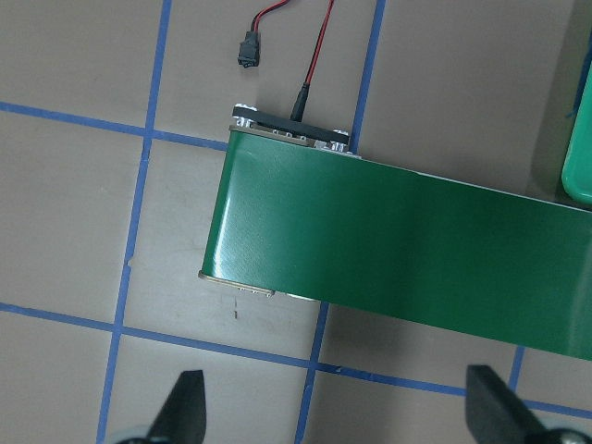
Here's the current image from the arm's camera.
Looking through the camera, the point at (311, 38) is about four hundred ninety millimetres away.
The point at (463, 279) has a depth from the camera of four hundred thirty-two millimetres.
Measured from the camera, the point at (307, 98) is four hundred ninety-four millimetres away.
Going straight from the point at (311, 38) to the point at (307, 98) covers sixty-eight millimetres.
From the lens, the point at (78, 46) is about four hundred ninety-six millimetres away.
